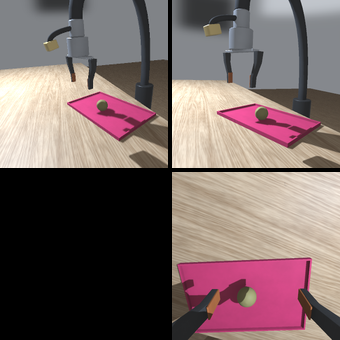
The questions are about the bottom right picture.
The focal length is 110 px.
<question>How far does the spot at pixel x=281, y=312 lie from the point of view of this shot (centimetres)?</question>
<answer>Approximately 28.9cm.</answer>
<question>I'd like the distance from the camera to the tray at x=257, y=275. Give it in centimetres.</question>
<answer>I'd say 26.0cm.</answer>
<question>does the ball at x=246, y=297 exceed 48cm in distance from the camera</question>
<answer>no</answer>
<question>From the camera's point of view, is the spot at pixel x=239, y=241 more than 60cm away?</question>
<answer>no</answer>
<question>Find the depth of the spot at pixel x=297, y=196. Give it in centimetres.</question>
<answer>The spot at pixel x=297, y=196 sits about 21.5cm away.</answer>
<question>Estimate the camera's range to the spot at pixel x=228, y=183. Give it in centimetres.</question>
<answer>Looks like 21.0cm.</answer>
